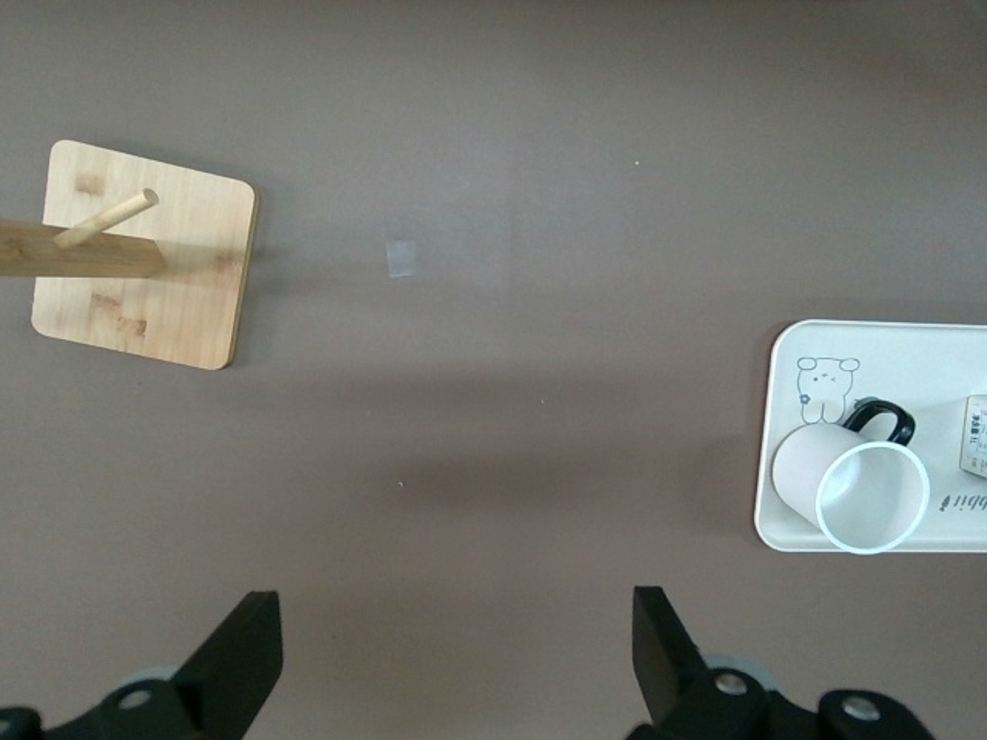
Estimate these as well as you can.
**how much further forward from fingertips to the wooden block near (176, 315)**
Roughly 33.9 centimeters.

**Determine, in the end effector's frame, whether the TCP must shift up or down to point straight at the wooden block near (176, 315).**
Up.

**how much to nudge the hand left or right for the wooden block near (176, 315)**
Left by 25.9 centimeters.

